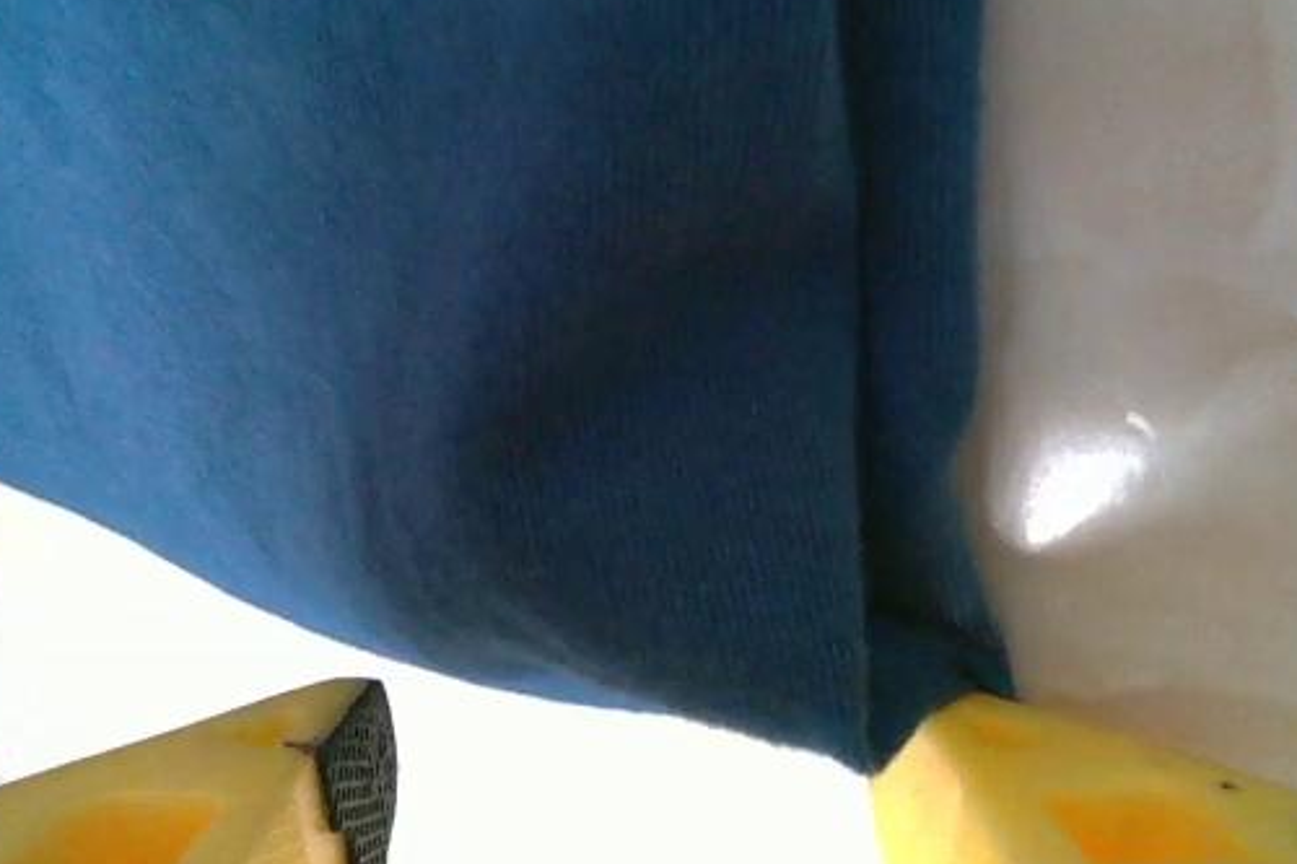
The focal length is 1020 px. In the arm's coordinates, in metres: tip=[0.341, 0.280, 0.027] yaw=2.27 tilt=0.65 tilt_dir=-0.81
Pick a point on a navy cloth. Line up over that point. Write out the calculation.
Navy cloth: pixel (385, 156)
Spot straight below the gripper: (663, 695)
Offset right in the picture ≈ -0.038 m
Offset up in the picture ≈ 0.045 m
Picture right, in the arm's axes = (cos(yaw), sin(yaw)) = (cos(2.27), sin(2.27)) = (-0.644, 0.765)
Picture up, in the arm's axes = (-sin(yaw), cos(yaw)) = (-0.765, -0.644)
Move = offset right × picture right + offset up × picture up = -0.038 × (-0.644, 0.765) + 0.045 × (-0.765, -0.644) = (-0.010, -0.058) m
New position = tip + move = (0.341, 0.280) + (-0.010, -0.058) = (0.331, 0.222) m
Distance to move = √((-0.010)² + (-0.058)²) = 0.059 m
Lined up before the move (within 0.02 m)? 0.059 ≥ 0.02, so no
